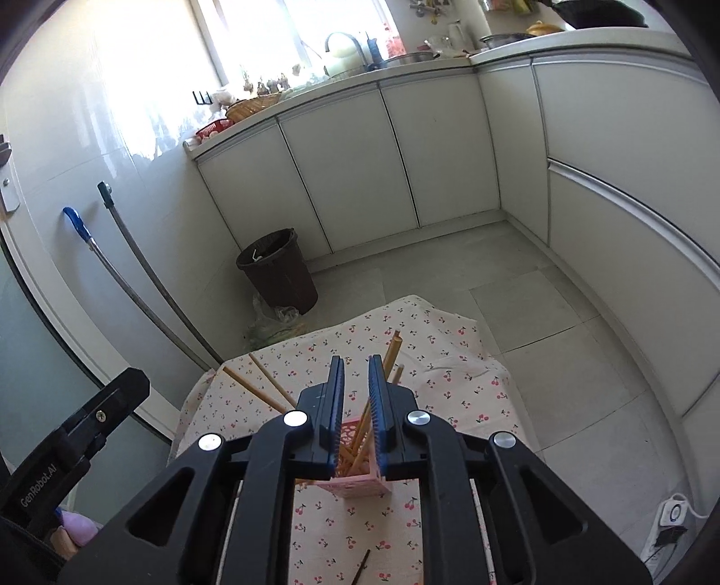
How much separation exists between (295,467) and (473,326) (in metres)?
0.511

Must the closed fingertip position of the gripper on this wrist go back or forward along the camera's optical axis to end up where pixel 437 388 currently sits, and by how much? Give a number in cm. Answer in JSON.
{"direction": "forward", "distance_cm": 26.1}

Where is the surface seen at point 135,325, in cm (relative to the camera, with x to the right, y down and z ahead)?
(-56.9, 7.2, 55.0)

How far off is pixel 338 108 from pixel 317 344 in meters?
0.861

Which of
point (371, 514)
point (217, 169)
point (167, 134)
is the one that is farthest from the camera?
point (217, 169)

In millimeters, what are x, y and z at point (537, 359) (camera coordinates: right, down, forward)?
(489, 167, 617)

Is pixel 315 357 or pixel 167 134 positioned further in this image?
pixel 167 134

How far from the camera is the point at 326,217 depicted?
1.144 m

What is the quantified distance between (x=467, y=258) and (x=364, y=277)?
441 mm

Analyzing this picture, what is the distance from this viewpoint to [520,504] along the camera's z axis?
0.040 m

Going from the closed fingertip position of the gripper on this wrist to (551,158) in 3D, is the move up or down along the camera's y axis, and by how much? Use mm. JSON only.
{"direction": "up", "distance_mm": 449}

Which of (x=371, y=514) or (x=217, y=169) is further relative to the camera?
(x=217, y=169)

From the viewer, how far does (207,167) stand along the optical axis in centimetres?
96.5

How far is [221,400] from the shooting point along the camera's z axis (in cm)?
51.2

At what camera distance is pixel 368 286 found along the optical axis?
1129 mm

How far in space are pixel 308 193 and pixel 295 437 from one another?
1.120m

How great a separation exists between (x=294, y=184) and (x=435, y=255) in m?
0.658

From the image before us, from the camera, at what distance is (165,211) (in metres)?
0.757

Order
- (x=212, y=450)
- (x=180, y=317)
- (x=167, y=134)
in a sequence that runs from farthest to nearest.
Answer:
1. (x=167, y=134)
2. (x=180, y=317)
3. (x=212, y=450)

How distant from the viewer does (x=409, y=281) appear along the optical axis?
3.495 feet

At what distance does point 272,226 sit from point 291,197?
0.162m

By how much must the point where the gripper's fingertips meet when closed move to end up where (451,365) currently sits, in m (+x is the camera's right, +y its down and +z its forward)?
(0.150, 0.070, 0.279)

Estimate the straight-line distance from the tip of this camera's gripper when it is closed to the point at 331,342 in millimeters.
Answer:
416

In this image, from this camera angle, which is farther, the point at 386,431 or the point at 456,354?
the point at 456,354

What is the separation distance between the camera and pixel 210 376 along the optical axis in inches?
24.07

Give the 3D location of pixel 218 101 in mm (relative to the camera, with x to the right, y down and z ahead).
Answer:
(-789, -1125, 1158)

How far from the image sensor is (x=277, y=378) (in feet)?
1.668
